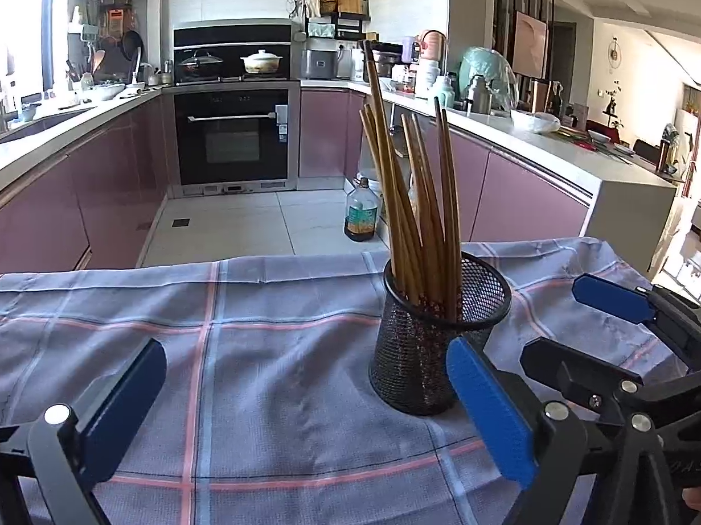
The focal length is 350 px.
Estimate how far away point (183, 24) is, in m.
2.16
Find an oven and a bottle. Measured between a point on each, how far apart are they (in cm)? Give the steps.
Oven: pixel (234, 134), depth ≈ 223.0 cm
Bottle: pixel (361, 216), depth ≈ 184.9 cm
Gap in the image plane ≈ 96.0 cm
Depth gap = 223.0 − 184.9 = 38.1 cm
Distance = √(gap in the image plane² + depth gap²) = √(96.0² + 38.1²) = 103.3 cm
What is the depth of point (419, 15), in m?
1.70
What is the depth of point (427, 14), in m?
1.62
